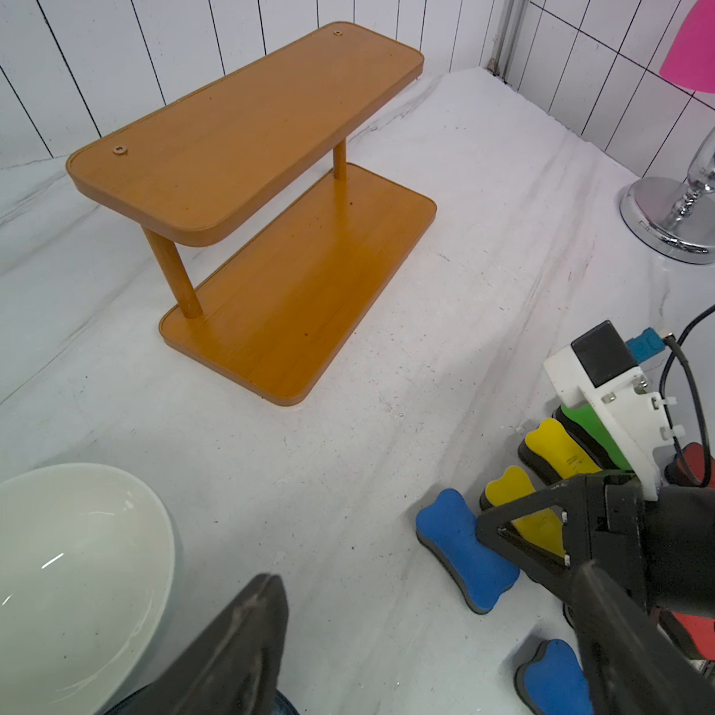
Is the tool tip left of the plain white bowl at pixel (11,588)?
No

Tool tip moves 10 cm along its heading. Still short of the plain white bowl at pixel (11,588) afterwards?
No

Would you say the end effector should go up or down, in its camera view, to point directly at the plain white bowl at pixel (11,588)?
Down

